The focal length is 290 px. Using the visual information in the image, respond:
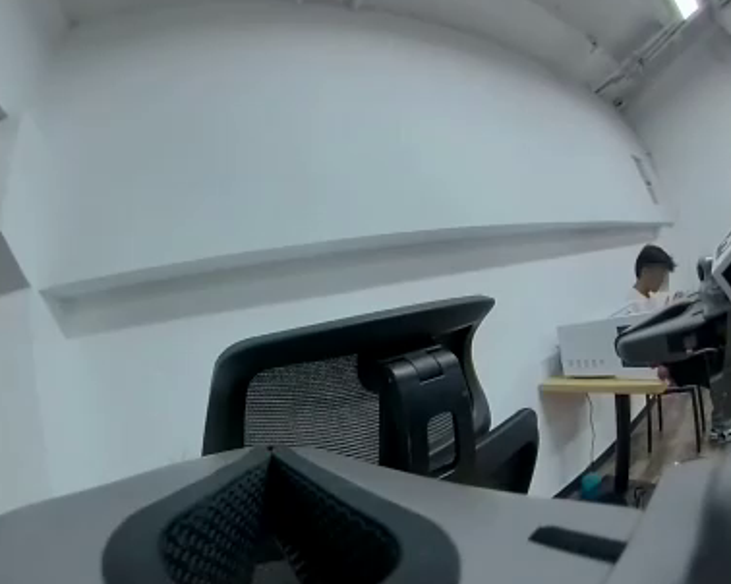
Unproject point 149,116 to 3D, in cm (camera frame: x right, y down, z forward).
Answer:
(-76.2, -69.5, 80.4)

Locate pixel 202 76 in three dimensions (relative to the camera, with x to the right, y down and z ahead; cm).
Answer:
(-61.3, -93.4, 93.2)

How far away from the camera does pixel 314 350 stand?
0.20 m

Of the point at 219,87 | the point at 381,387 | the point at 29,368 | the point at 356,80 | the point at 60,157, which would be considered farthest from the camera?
the point at 356,80

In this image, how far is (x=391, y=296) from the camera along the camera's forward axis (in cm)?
119.8

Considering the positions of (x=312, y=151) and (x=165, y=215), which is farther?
(x=312, y=151)

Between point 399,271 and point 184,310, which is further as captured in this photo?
point 399,271

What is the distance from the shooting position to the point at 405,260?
1.26 meters

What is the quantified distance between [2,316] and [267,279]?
0.94 m

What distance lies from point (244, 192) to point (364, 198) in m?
0.43

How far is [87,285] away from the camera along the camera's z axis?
0.64 m

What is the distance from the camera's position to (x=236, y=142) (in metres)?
0.92

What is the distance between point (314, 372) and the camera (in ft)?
0.74

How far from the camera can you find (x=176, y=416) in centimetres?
77.9

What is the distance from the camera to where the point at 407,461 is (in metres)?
0.19

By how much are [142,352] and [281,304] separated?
1.727ft

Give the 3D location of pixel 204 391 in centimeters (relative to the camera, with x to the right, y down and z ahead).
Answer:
(-52.3, 34.3, 83.8)

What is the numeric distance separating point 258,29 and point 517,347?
200.7 cm

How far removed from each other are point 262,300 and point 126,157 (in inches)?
28.74

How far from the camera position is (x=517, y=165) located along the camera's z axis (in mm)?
1551

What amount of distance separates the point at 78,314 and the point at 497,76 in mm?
2737

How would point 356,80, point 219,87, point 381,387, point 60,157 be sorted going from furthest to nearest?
1. point 356,80
2. point 219,87
3. point 60,157
4. point 381,387

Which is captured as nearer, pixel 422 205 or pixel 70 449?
pixel 70 449
